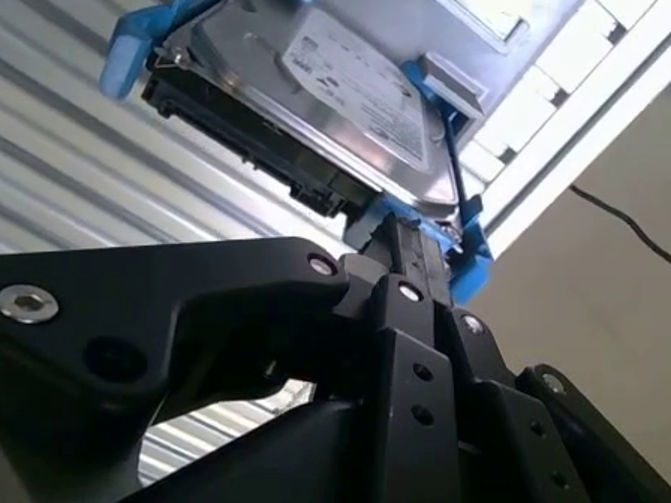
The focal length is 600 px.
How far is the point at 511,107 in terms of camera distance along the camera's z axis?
0.996ft

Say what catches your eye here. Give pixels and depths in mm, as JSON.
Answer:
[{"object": "disk", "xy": [355, 105], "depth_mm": 194}]

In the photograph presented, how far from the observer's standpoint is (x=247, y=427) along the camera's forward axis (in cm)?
44.1

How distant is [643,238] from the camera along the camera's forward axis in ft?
3.977

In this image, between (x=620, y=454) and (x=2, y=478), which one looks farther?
(x=620, y=454)

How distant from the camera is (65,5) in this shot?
299 mm

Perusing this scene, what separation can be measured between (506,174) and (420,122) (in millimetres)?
117

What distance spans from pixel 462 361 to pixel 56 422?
0.227 ft

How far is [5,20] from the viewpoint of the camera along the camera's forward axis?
0.998ft

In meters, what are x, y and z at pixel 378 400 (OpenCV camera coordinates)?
(0.006, 0.021, 0.085)

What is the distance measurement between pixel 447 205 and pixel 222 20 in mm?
87

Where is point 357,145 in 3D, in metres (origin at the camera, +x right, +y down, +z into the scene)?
(0.006, -0.030, 0.172)

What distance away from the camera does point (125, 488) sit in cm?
7.1

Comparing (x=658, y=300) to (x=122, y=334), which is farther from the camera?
(x=658, y=300)

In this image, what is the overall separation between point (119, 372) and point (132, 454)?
0.011m

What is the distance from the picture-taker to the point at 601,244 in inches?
48.50

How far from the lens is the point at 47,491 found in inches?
2.63

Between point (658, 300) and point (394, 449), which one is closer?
point (394, 449)
